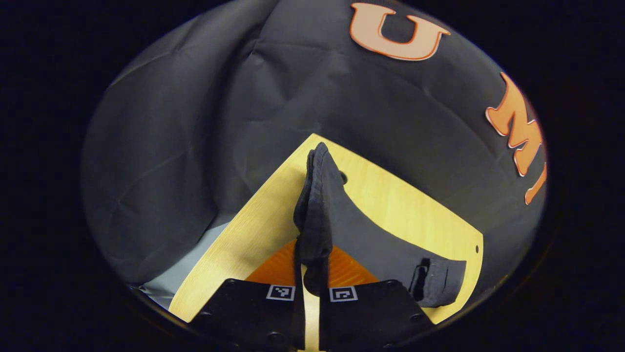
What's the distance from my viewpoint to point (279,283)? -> Roughly 7 cm
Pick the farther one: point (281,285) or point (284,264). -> Point (284,264)
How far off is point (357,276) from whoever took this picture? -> Roughly 8 cm
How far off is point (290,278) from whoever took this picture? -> Roughly 7 cm
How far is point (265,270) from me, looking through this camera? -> Roughly 8 cm
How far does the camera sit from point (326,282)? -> Roughly 7 cm
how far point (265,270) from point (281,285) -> Roughly 2 cm
